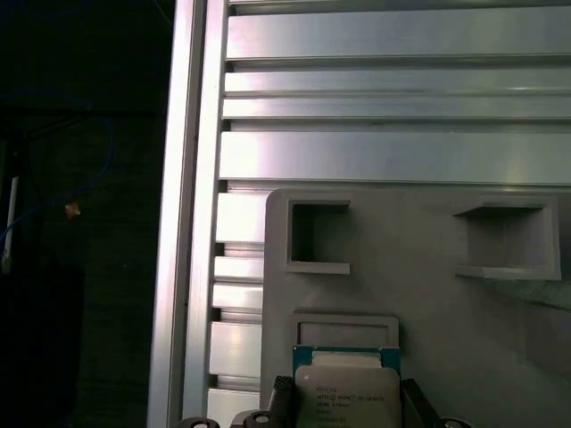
How far is it from the cpu at pixel 346,400 over to the grey fixture plate at pixel 483,347?
=> approximately 0.11 m
How far is it from the spot at pixel 41,191 over to the spot at pixel 65,170?
=> approximately 0.09 m
How far is it from the spot at pixel 27,93 over to the spot at pixel 482,28?
=> approximately 1.35 m
How far is it from the spot at pixel 115,344 over to the spot at pixel 268,391?
=> approximately 0.97 m
